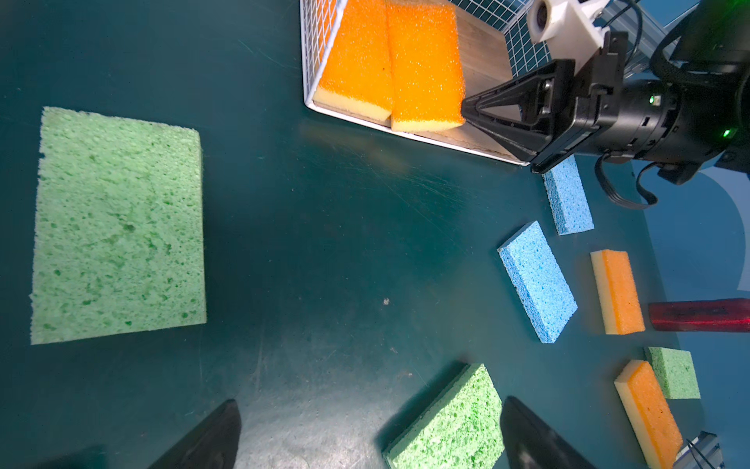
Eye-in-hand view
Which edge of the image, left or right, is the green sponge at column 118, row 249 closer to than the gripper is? left
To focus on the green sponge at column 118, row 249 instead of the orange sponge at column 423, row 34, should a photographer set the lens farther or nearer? nearer
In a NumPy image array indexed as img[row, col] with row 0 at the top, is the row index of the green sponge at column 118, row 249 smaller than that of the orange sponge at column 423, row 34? no
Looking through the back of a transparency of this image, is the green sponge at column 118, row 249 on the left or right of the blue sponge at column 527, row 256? right
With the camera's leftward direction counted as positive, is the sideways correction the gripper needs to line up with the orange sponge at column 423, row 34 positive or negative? negative
